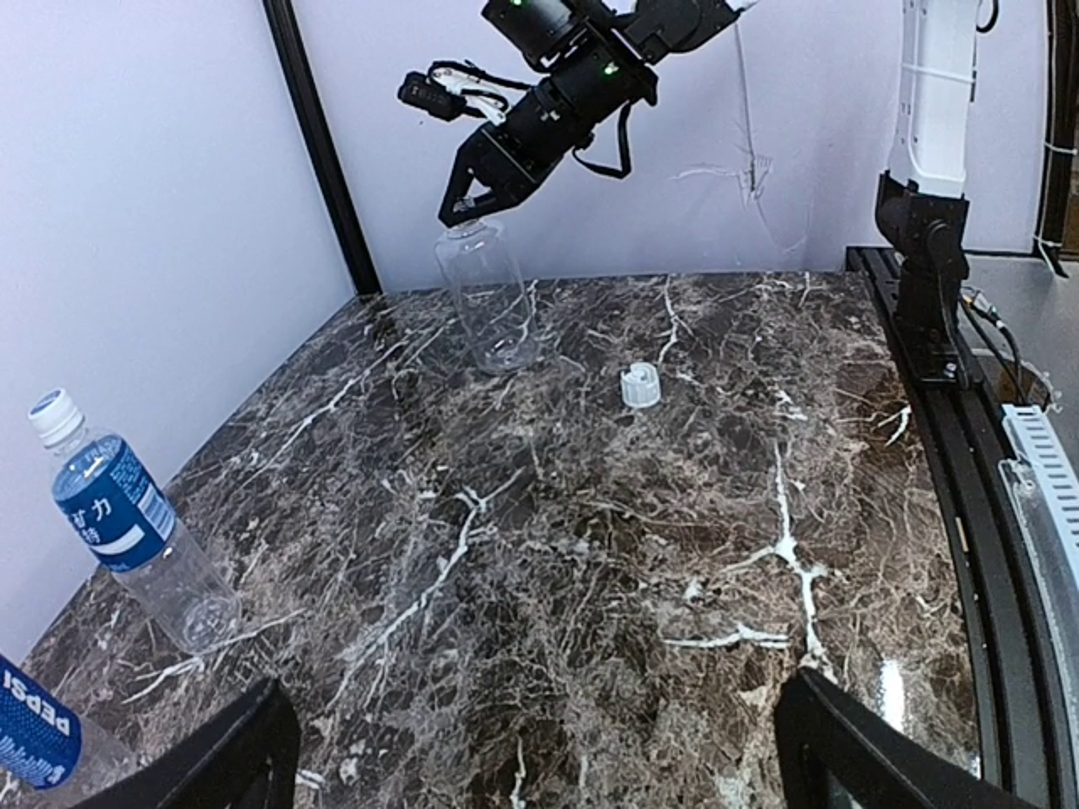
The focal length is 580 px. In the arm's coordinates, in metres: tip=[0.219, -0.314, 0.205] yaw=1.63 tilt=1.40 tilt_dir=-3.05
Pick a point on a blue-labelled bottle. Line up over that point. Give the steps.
Blue-labelled bottle: pixel (107, 492)
Spot straight below the gripper: below the image
Offset right in the image ≈ -0.262 m
Offset up in the image ≈ 0.153 m
Image right, in the arm's axes = (cos(yaw), sin(yaw)) = (cos(1.63), sin(1.63)) = (-0.059, 0.998)
Image up, in the arm's axes = (-sin(yaw), cos(yaw)) = (-0.998, -0.059)
Move = offset right * image right + offset up * image up = -0.262 * (-0.059, 0.998) + 0.153 * (-0.998, -0.059) = (-0.137, -0.271) m
Goal = tip + move = (0.219, -0.314) + (-0.137, -0.271) = (0.082, -0.585) m
Distance to move = sqrt((-0.137)^2 + (-0.271)^2) = 0.304 m
Lined up already (within 0.02 m)? 0.304 >= 0.02, so no
